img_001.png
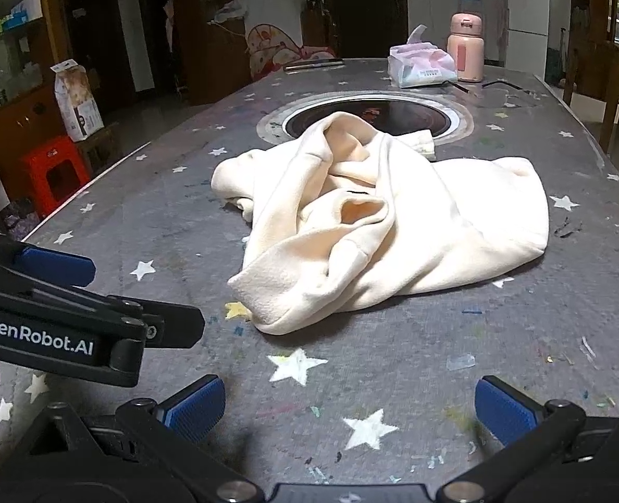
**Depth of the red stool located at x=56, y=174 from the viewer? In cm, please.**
169.6 centimetres

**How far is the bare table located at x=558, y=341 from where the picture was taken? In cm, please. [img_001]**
18.8 centimetres

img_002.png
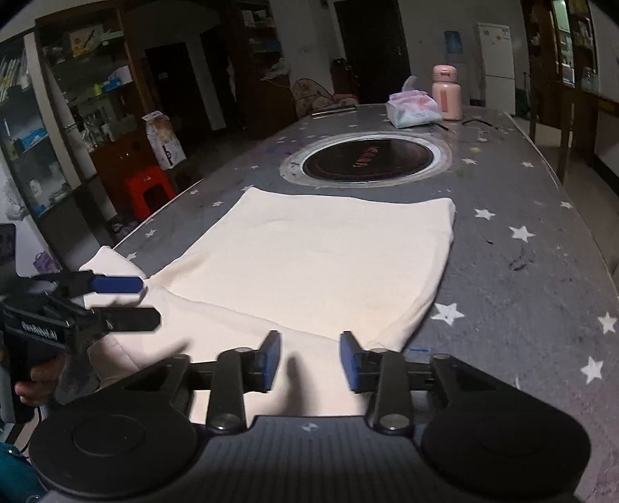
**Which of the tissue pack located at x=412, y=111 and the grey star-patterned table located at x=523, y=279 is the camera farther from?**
The tissue pack

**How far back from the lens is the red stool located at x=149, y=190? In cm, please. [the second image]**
179.4 centimetres

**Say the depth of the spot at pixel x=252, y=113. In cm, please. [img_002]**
351.7 centimetres

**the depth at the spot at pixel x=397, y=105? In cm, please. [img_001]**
59.9 centimetres

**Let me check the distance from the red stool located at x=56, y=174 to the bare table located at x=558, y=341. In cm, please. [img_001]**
217.0 centimetres

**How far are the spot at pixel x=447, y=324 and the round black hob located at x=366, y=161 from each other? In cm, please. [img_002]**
36.5 centimetres

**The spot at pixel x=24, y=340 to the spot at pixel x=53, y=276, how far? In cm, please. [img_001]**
13.9 centimetres

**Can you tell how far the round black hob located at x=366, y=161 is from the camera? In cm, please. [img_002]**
47.4 centimetres

